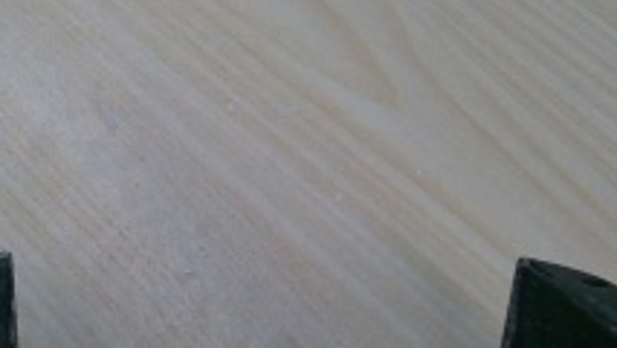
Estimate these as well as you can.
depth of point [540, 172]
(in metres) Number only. 0.168
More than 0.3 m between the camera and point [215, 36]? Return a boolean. false
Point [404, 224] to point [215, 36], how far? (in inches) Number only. 2.5
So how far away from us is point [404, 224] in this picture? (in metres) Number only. 0.147
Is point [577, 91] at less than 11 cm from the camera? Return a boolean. false
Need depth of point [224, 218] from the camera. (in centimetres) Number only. 13.3
